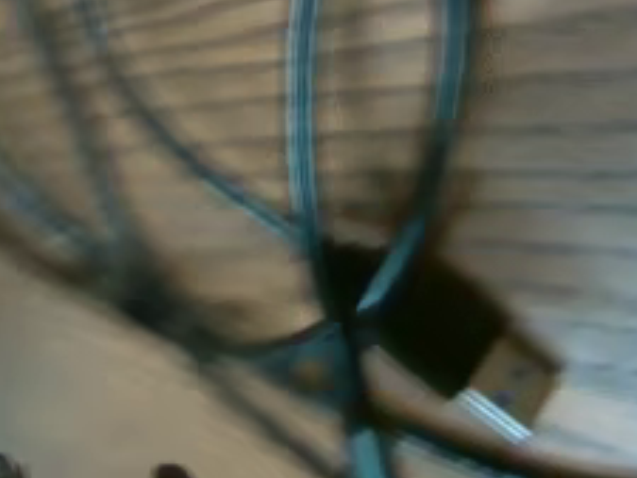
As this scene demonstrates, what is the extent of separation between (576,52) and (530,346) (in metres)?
0.05

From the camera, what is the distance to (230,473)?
0.759 feet

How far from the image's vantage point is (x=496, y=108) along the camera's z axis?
0.498 feet

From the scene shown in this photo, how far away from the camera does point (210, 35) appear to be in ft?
0.57

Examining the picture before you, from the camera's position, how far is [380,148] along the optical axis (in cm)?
16.6

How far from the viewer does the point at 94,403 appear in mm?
253

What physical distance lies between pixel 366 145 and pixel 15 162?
0.341 feet

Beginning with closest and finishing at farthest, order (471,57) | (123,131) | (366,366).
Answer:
(471,57) < (366,366) < (123,131)

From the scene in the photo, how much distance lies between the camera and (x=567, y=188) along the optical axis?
15.2 centimetres

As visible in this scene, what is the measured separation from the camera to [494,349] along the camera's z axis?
16.7 cm

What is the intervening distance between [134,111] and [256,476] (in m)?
0.09

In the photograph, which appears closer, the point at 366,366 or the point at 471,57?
the point at 471,57

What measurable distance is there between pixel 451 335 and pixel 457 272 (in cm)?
1.1

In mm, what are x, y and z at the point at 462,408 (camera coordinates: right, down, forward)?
(25, 31, 181)

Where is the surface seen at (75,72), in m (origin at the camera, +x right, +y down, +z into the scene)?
(-0.054, -0.038, 0.200)

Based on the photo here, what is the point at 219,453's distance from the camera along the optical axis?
9.06 inches

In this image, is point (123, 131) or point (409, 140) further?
point (123, 131)

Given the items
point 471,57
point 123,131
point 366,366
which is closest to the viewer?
point 471,57

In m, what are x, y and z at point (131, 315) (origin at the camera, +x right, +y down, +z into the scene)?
(-0.046, 0.019, 0.226)

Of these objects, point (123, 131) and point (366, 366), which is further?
point (123, 131)

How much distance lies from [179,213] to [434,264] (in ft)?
0.19

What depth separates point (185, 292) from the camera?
0.21 meters

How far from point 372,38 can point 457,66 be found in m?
0.01
